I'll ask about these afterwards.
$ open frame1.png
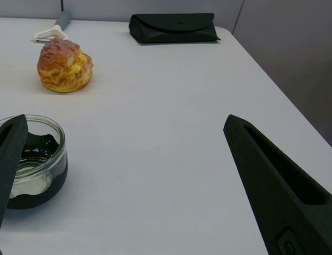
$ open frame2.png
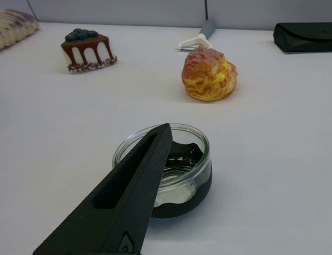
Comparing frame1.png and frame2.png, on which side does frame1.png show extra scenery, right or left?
right
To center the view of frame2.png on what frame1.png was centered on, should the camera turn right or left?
right
